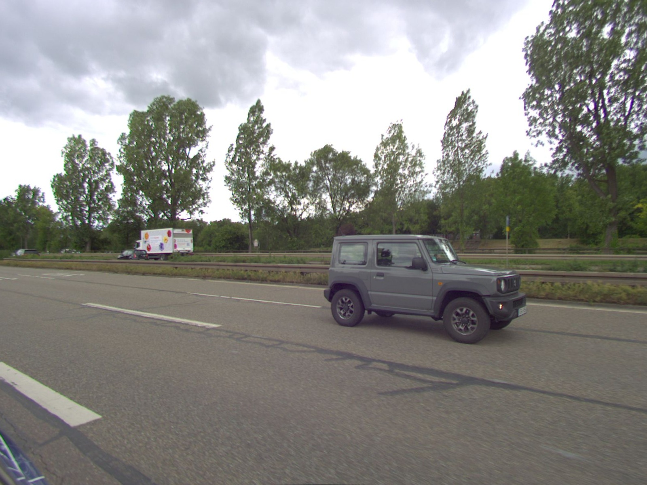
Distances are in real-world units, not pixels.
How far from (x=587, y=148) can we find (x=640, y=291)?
923 inches

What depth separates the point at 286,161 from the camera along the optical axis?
1985 inches

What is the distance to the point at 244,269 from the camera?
18.7 meters

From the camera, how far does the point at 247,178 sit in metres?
50.7

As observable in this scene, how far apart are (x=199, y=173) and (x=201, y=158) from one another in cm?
324

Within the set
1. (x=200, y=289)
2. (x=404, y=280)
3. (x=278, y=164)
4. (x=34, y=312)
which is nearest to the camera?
(x=404, y=280)

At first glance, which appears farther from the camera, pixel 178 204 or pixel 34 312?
pixel 178 204

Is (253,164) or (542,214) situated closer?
(542,214)

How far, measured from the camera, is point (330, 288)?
306 inches

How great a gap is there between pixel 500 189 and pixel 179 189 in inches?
1736

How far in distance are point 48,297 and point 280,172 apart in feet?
122

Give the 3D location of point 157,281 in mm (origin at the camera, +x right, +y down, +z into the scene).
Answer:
(-7109, 1638, 17296)

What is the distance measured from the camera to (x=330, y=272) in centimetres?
778

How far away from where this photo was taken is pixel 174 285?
610 inches

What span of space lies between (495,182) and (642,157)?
10238 millimetres

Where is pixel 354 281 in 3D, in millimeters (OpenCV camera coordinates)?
(576, 691, 7365)

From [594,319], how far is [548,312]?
3.24 ft

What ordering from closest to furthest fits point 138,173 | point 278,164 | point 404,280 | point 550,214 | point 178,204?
point 404,280 → point 550,214 → point 278,164 → point 138,173 → point 178,204

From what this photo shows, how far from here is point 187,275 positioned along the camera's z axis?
65.5 ft

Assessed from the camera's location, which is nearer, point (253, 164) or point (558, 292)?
point (558, 292)

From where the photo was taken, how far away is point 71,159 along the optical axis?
77808mm

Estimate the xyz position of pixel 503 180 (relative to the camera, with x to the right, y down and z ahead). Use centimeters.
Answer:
(1510, -510, 3385)

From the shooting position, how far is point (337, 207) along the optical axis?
143 ft
